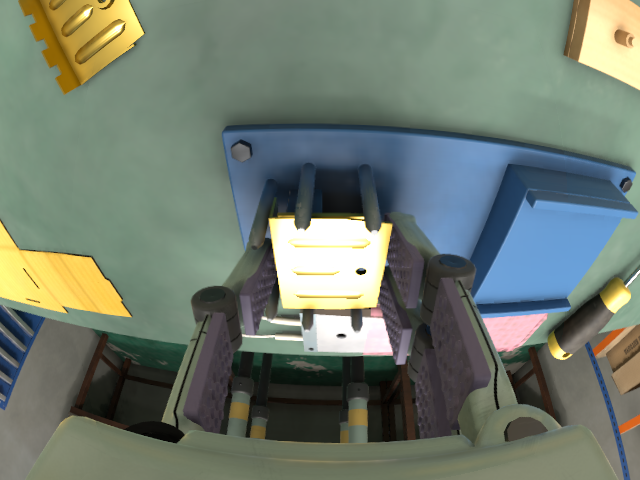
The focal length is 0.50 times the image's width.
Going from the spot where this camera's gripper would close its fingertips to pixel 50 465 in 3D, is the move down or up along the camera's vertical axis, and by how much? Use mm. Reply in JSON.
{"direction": "down", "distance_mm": 16}

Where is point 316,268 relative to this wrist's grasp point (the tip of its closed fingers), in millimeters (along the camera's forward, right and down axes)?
(7, -5, -2)

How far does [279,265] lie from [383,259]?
0.045 meters

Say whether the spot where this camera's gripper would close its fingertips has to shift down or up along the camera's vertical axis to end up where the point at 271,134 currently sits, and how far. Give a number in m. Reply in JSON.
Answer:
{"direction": "up", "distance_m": 0.059}

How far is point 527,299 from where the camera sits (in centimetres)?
16.7

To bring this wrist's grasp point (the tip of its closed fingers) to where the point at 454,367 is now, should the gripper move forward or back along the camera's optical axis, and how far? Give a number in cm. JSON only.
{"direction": "back", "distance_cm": 6.9}

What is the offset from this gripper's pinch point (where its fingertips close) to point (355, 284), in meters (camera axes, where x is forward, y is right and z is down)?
(0.014, 0.013, 0.006)

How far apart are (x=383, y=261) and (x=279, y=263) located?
0.146 feet

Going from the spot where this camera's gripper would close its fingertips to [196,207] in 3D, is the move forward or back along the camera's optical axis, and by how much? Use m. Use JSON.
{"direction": "forward", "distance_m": 0.036}

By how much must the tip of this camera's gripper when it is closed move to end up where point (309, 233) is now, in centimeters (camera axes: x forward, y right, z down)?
(-0.6, -0.8, -1.7)

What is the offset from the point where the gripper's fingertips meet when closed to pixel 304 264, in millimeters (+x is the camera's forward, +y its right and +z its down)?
(6, -10, -4)

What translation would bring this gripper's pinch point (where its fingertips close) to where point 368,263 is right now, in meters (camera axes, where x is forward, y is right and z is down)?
(0.005, 0.017, -0.005)

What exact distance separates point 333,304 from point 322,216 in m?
0.055

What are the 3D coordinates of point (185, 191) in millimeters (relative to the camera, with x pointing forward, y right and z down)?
(158, -72, -26)

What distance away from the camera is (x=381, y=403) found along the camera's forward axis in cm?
221.2

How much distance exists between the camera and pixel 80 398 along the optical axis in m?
1.666

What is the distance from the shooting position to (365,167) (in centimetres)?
13.4

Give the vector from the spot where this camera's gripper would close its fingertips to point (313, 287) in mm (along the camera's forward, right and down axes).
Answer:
(17, -7, 7)

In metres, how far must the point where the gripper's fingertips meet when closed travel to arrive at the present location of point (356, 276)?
0.016

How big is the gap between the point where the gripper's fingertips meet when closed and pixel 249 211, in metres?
0.056
